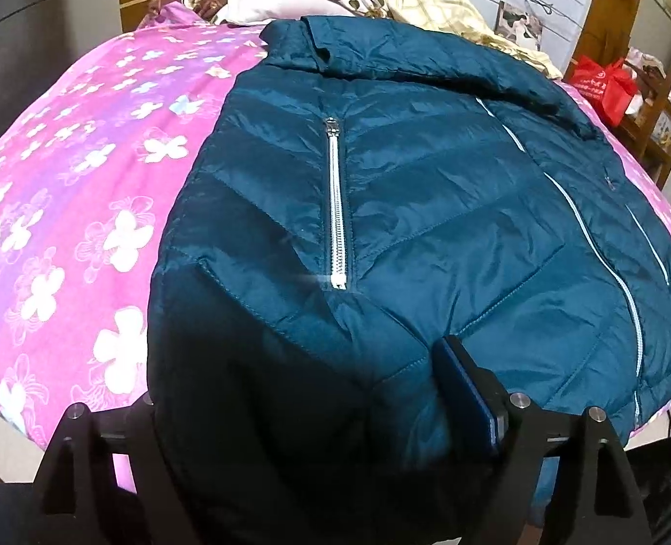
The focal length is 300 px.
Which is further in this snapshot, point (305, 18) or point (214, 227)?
point (305, 18)

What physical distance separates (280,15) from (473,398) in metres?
0.855

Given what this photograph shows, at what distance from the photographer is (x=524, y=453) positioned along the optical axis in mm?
51

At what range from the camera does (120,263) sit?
0.140 meters

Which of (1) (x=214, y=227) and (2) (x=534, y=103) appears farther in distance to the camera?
(2) (x=534, y=103)

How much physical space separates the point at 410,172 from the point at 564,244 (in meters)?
0.109

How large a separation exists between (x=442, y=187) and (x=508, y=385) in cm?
11.6

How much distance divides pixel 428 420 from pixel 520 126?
1.044ft

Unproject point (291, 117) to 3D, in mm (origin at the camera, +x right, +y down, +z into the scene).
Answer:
(-33, -117, 203)

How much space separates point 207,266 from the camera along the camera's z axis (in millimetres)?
109

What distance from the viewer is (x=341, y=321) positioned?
0.116m

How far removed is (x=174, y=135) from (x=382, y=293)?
22.3cm

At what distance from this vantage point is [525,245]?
0.142 m

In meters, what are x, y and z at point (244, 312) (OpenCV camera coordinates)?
(-0.032, 0.014, 0.103)

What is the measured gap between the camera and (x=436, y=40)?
0.276m

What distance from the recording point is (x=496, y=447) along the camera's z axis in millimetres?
62

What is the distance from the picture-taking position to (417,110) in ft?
0.738

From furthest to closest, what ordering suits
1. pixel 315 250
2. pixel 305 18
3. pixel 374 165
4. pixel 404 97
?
pixel 305 18
pixel 404 97
pixel 374 165
pixel 315 250

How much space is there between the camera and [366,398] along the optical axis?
9.9 centimetres

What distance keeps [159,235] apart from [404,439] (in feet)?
0.534

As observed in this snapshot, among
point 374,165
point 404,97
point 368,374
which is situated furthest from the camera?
point 404,97

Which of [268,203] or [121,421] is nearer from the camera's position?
[121,421]

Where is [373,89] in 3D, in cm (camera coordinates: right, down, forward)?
(3.6, -17.3, 24.6)
